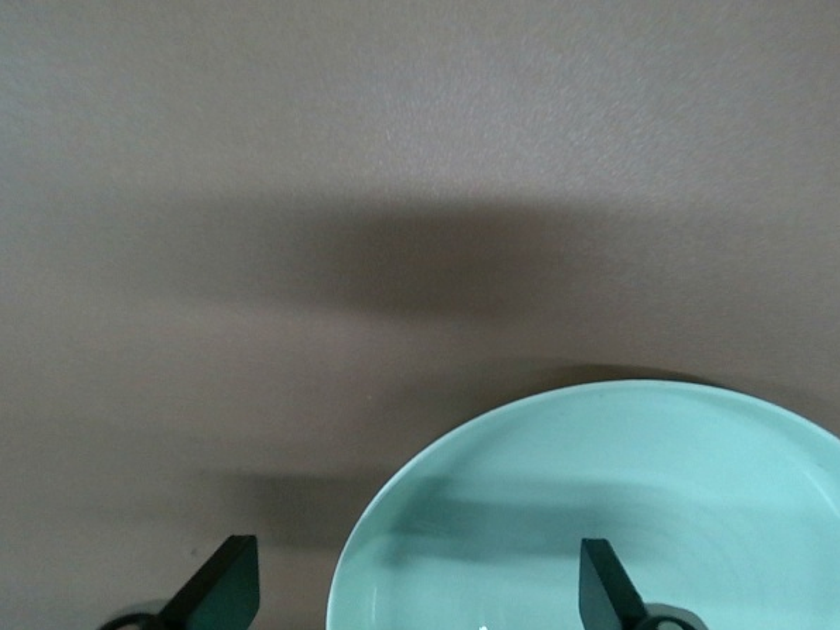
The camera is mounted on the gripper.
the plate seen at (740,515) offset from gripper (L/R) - 99 mm to the right
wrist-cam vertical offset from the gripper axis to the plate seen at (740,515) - 9 mm up
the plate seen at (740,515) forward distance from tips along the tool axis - 5 mm
